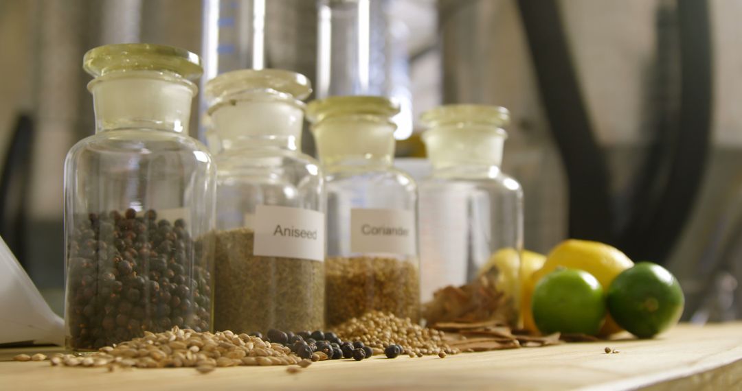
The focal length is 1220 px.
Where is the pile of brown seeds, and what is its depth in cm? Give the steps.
Position in the image: (185, 352)
Endpoints: (52, 356), (290, 350)
Span in the image = √((290 − 52)² + (356 − 350)²) = 238 px
Real span ≈ 13.2 cm
Depth = focal length × real span / span in the image = 1220 × 13.2 / 238 = 67.7 cm
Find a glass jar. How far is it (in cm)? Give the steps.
Position in the image: (138, 202)
Endpoints: (131, 337), (145, 44)
Span in the image = √((145 − 131)² + (337 − 44)²) = 293 px
Real span ≈ 18.4 cm
Depth = focal length × real span / span in the image = 1220 × 18.4 / 293 = 76.6 cm
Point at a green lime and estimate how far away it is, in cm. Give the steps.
Position in the image: (646, 300)
Endpoints: (608, 293), (682, 306)
Span in the image = √((682 − 608)² + (306 − 293)²) = 75 px
Real span ≈ 5.7 cm
Depth = focal length × real span / span in the image = 1220 × 5.7 / 75 = 92.7 cm
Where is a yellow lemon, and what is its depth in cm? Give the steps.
Position in the image: (588, 263)
Endpoints: (554, 248), (612, 280)
Span in the image = √((612 − 554)² + (280 − 248)²) = 66 px
Real span ≈ 5.4 cm
Depth = focal length × real span / span in the image = 1220 × 5.4 / 66 = 99.8 cm
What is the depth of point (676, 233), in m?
1.23
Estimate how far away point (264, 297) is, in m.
0.81
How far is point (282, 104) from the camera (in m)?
0.86
